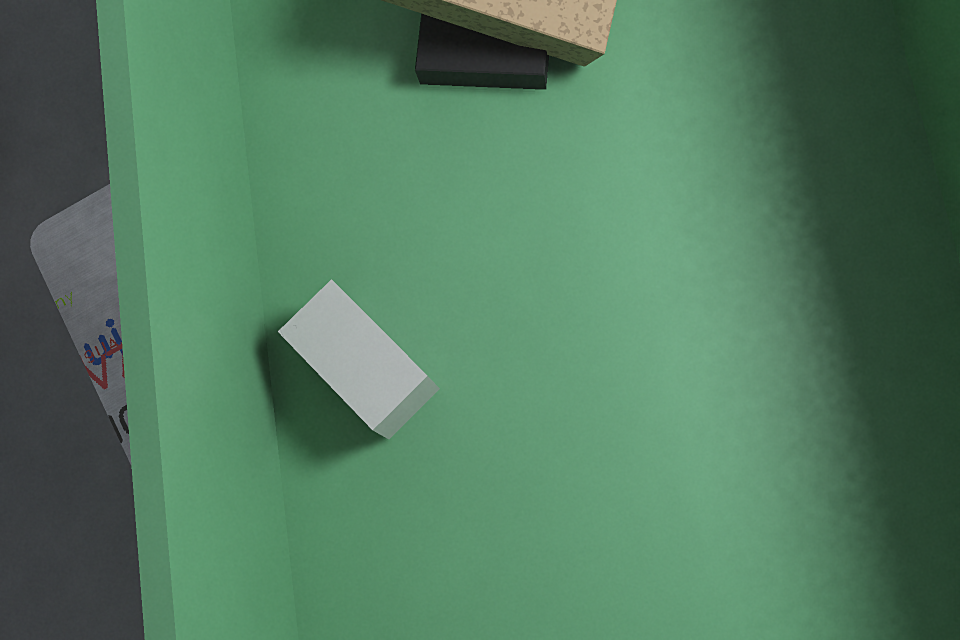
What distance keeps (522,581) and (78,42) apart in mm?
417

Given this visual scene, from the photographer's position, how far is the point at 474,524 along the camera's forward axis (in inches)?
22.72

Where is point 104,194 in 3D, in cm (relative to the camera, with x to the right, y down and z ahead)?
(-22.0, -7.4, 64.2)

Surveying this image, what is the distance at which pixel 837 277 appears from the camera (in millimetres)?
584

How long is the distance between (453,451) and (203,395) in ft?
0.49

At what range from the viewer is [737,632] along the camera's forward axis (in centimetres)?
55.1

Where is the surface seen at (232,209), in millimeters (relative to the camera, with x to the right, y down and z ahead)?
(-133, -59, 589)

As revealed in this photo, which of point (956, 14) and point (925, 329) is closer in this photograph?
point (956, 14)

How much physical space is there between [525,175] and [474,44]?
0.258 ft

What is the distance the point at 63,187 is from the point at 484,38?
0.865 ft

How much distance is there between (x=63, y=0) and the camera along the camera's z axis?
676 mm

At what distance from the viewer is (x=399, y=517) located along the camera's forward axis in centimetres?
58.2

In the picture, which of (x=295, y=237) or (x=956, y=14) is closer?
(x=956, y=14)

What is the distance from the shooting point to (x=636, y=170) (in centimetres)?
60.9

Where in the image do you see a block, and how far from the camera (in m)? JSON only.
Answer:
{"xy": [358, 360], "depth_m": 0.558}

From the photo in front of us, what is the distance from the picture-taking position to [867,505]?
55.7 cm

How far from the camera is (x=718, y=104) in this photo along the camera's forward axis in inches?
24.09
